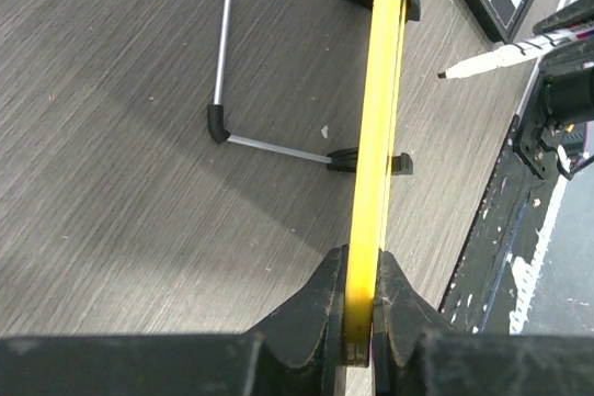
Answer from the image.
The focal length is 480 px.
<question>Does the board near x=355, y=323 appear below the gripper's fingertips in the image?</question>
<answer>Yes.</answer>
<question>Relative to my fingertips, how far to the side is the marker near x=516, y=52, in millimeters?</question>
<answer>It's 78 mm to the right.</answer>
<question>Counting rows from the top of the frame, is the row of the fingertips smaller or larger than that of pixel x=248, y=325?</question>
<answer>The row number is smaller for the fingertips.</answer>
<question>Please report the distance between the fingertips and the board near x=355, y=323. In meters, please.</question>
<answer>It's 0.044 m.</answer>
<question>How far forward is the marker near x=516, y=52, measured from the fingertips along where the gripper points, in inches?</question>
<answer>4.9 in or so.</answer>
